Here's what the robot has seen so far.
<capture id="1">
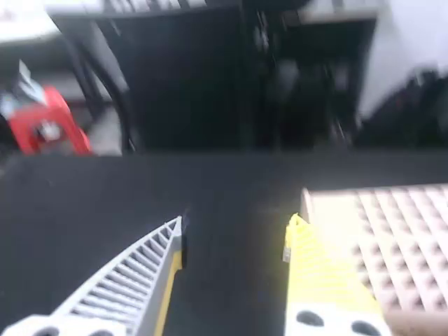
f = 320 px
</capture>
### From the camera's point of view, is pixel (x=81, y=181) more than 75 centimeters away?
No

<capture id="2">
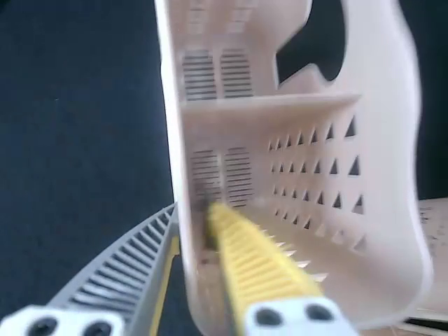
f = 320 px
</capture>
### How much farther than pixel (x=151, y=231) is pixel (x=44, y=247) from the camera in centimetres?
19.1

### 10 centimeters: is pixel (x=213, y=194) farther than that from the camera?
Yes

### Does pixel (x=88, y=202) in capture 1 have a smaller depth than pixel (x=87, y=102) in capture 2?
No

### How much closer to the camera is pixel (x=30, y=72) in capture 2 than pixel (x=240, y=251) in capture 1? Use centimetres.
7.2

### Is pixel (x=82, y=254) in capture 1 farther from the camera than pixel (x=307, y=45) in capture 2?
Yes

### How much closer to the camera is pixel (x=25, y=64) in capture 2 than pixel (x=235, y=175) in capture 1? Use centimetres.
18.6

